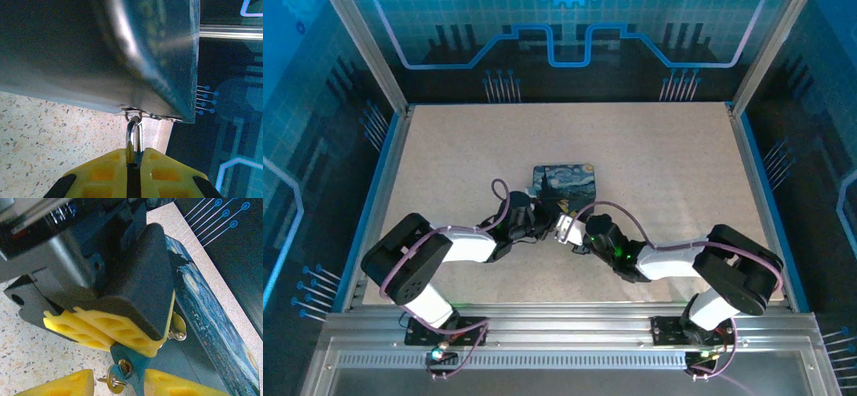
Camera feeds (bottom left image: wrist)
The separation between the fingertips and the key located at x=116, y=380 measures 0.002 m.
